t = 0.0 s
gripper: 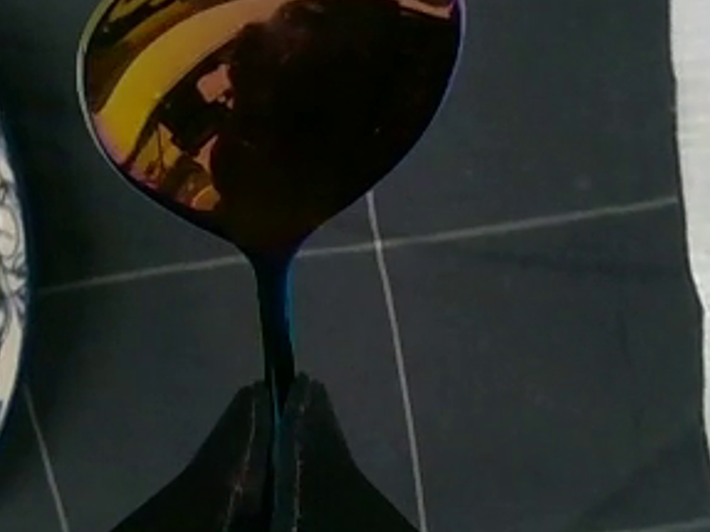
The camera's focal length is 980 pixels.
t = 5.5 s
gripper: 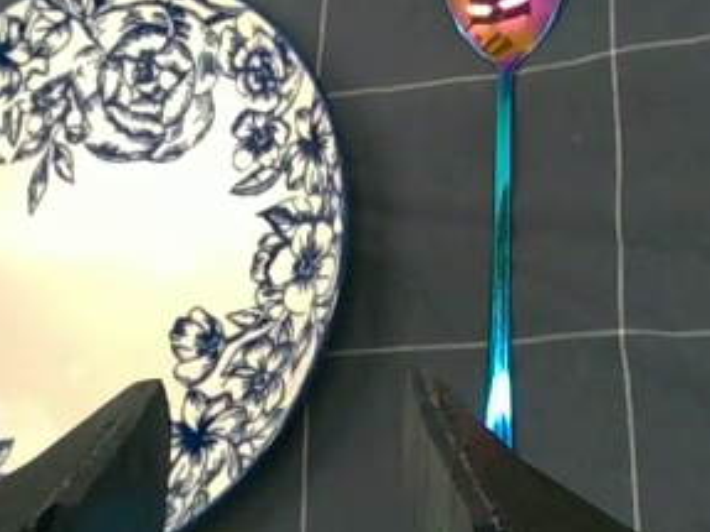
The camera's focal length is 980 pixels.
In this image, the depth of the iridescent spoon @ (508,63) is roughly 309 mm.
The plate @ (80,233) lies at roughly 349 mm from the camera.
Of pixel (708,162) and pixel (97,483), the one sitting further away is pixel (708,162).
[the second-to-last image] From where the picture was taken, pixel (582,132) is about 233 mm away.
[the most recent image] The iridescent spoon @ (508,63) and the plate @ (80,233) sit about 161 mm from each other.
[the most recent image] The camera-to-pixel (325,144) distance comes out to 306 mm.
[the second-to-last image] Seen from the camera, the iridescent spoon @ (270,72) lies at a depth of 110 mm.
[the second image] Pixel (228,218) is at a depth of 328 mm.
